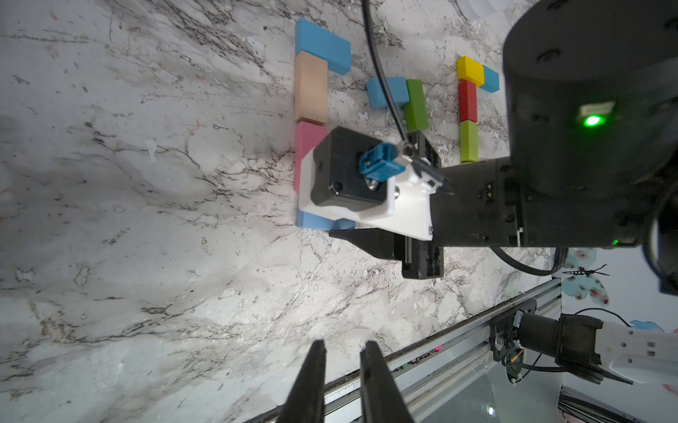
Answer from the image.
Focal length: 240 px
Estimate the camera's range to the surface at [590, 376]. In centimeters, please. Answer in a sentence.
The camera is separated from the surface at [590, 376] by 36.7 cm.

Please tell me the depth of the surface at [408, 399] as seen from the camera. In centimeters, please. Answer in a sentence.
The depth of the surface at [408, 399] is 31.0 cm.

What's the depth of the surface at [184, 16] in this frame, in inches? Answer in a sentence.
In this image, the depth of the surface at [184, 16] is roughly 7.2 in.

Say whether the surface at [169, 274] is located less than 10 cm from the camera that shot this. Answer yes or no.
no

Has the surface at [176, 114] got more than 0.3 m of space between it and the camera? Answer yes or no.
no

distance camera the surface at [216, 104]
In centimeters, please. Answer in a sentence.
The depth of the surface at [216, 104] is 19.4 cm.

